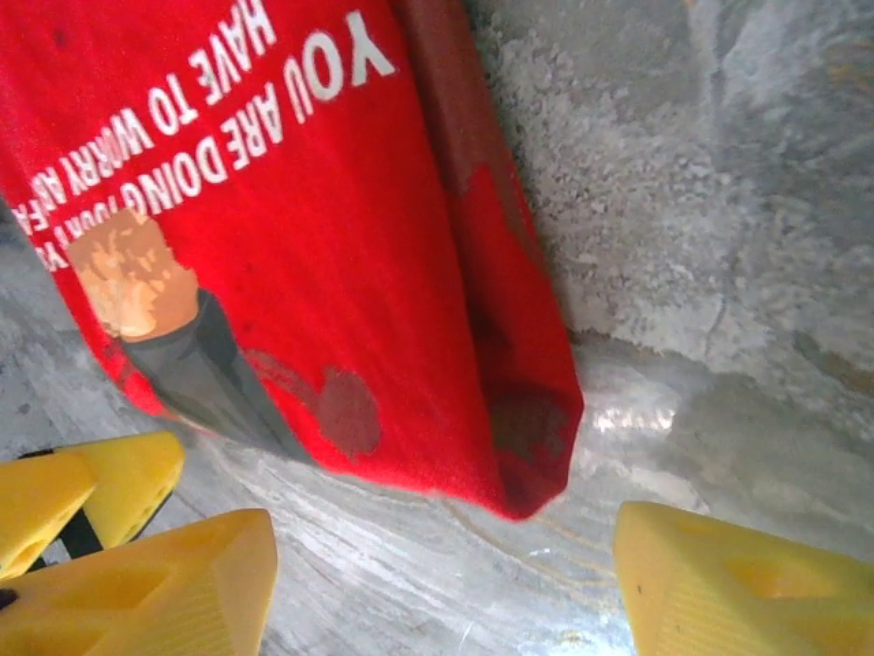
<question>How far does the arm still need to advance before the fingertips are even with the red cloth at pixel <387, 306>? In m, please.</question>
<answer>0.008 m</answer>
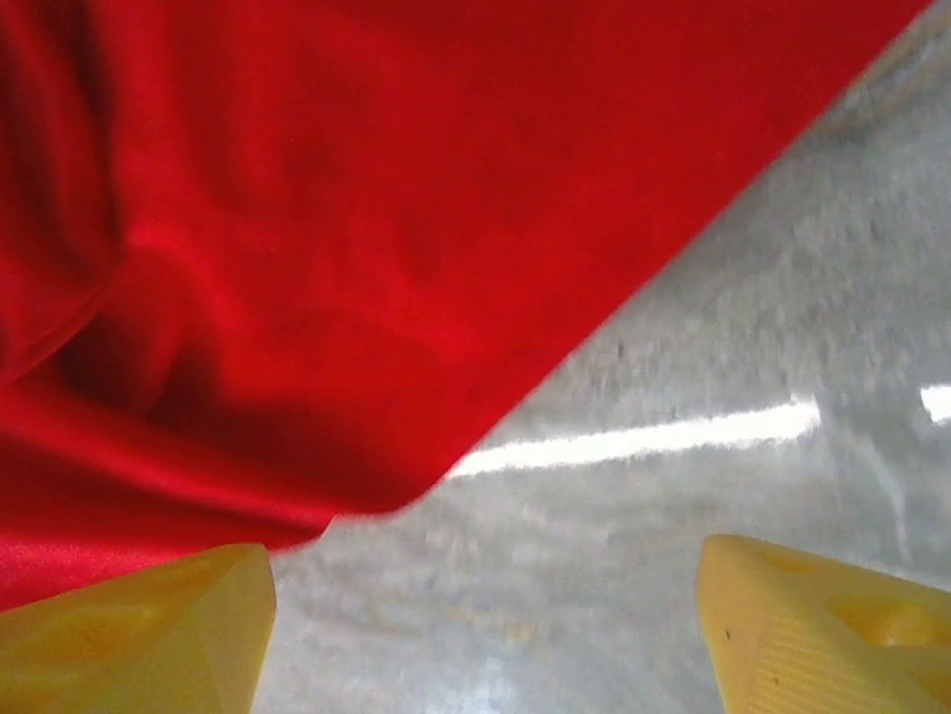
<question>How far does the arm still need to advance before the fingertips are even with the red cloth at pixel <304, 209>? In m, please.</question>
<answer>0.064 m</answer>
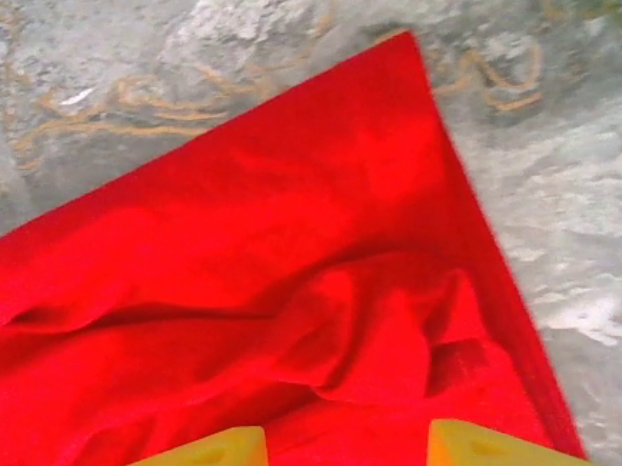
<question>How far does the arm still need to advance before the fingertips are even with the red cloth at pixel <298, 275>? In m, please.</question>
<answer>0.070 m</answer>
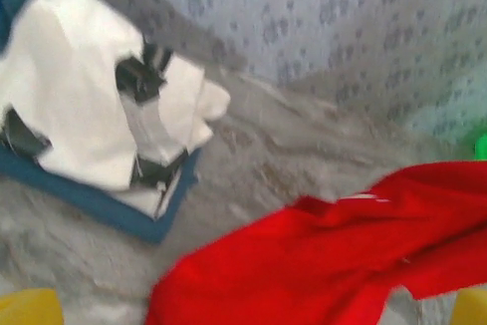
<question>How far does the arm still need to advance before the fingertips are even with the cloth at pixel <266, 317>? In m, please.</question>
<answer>0.222 m</answer>
